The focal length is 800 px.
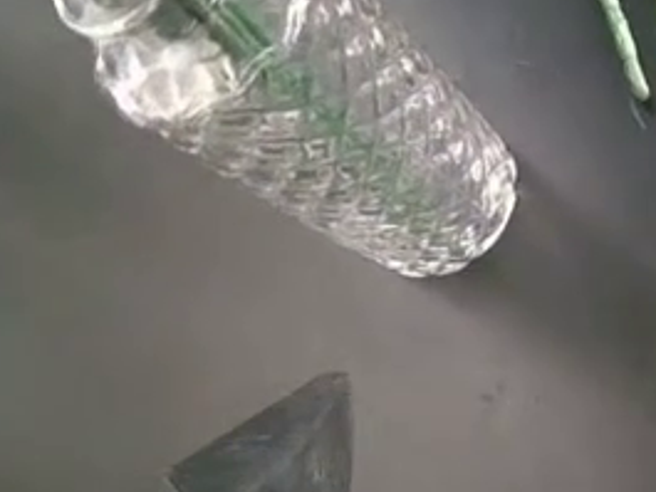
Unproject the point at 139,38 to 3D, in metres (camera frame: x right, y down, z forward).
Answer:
(-0.031, -0.036, 0.148)

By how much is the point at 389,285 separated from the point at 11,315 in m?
0.168

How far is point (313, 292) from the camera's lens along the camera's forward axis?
0.884 feet

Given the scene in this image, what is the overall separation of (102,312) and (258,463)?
24.9 centimetres

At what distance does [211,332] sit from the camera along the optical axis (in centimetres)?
28.8

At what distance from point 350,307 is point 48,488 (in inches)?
5.26

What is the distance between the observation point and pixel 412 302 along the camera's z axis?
0.815 feet

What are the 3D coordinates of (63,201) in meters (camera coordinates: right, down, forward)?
(-0.103, -0.017, 0.346)

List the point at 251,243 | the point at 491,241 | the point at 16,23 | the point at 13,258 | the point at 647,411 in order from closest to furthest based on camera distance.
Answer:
the point at 647,411, the point at 491,241, the point at 251,243, the point at 13,258, the point at 16,23

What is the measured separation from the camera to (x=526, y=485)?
21.3 centimetres

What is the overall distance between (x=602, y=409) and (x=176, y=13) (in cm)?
14.4

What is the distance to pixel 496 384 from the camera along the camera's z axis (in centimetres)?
22.6

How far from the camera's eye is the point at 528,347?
0.734 ft

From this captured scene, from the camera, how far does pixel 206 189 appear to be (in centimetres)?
30.7

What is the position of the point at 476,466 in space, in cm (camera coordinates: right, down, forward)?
(4.2, 6.3, 22.3)

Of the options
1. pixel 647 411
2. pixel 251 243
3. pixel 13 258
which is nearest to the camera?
pixel 647 411

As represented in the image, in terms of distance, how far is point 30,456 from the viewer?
0.316 meters

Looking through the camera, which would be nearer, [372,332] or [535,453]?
[535,453]

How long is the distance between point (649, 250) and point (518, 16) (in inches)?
3.65

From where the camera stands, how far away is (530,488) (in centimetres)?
21.2

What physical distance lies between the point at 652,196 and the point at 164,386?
6.95 inches

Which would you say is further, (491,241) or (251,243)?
(251,243)

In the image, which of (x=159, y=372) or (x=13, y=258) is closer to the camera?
(x=159, y=372)
